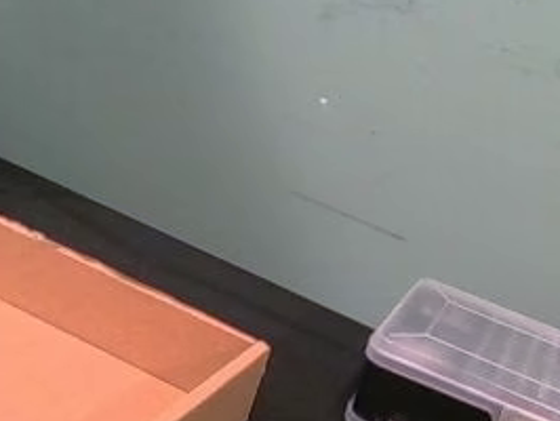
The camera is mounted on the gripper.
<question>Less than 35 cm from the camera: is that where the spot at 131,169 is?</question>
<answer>Nope</answer>
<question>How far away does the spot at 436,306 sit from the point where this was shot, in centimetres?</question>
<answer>About 40.3 cm.</answer>
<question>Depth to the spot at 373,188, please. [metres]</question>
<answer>Somewhere near 0.738 m.</answer>
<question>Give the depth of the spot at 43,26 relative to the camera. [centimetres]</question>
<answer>About 86.5 cm.</answer>
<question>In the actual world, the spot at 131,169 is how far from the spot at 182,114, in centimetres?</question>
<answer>I'd say 8.5 cm.</answer>
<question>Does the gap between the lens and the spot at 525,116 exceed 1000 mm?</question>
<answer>Nope</answer>
